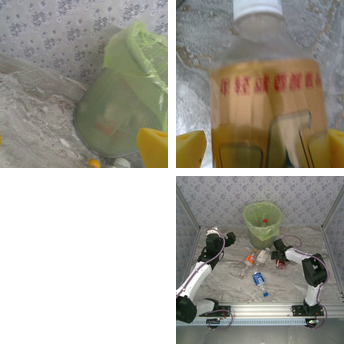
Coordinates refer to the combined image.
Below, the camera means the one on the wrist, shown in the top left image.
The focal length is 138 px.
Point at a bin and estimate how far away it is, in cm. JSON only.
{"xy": [120, 115], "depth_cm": 27.2}
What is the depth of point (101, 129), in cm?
32.6
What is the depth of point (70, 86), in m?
0.523
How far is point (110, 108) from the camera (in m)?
0.289
